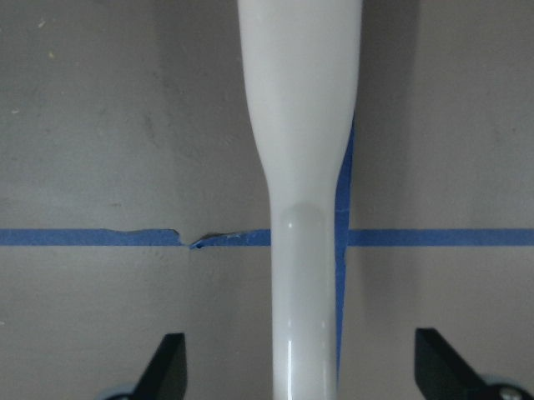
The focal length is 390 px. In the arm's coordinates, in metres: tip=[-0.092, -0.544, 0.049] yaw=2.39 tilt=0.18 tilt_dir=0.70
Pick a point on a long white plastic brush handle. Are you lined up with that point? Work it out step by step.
Long white plastic brush handle: pixel (301, 43)
Going straight down, the gripper lands at: (297, 340)
Gap right in the picture ≈ 0.000 m
Gap up in the picture ≈ 0.114 m
Picture right, in the arm's axes = (cos(yaw), sin(yaw)) = (cos(2.39), sin(2.39)) = (-0.731, 0.683)
Picture up, in the arm's axes = (-sin(yaw), cos(yaw)) = (-0.683, -0.731)
Move = gap right · picture right + gap up · picture up = 0.000 · (-0.731, 0.683) + 0.114 · (-0.683, -0.731) = (-0.078, -0.083) m
Target = tip + move = (-0.092, -0.544) + (-0.078, -0.083) = (-0.170, -0.627) m
Distance to move = √((-0.078)² + (-0.083)²) = 0.114 m
Lined up (within 0.02 m)? 0.114 ≥ 0.02, so no
